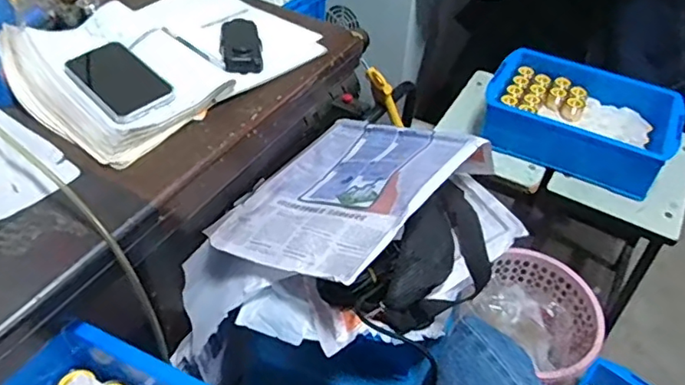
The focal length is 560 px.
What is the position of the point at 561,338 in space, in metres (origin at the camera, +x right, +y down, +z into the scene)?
(0.429, 0.285, 1.085)

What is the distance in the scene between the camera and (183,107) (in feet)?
2.12

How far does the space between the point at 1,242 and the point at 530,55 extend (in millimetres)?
1022

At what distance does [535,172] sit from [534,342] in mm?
324

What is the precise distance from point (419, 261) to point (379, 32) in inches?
34.33

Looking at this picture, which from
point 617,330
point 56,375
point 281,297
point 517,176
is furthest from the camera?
point 617,330

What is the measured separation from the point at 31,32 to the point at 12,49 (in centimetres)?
5.6

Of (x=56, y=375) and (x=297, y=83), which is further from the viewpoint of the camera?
(x=297, y=83)

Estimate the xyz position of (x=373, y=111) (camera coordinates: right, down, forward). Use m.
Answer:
(0.064, -0.167, 1.155)

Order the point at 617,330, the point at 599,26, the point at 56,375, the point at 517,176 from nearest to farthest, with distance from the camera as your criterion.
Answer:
1. the point at 56,375
2. the point at 517,176
3. the point at 599,26
4. the point at 617,330

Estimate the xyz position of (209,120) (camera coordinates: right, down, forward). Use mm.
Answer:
(-152, -83, 653)

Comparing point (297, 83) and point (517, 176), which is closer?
point (297, 83)

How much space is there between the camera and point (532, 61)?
118.2 centimetres

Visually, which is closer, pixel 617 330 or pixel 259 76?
pixel 259 76

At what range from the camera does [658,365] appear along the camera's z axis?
1.25m

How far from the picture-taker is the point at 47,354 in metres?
0.56

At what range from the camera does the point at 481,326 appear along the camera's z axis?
0.61 m

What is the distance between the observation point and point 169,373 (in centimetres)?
51.4

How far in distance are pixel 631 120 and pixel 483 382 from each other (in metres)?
0.76

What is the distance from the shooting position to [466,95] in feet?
4.07

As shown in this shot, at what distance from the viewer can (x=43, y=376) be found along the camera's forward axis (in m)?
0.56

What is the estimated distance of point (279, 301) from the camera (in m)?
0.72

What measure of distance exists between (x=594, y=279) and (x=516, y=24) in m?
0.70
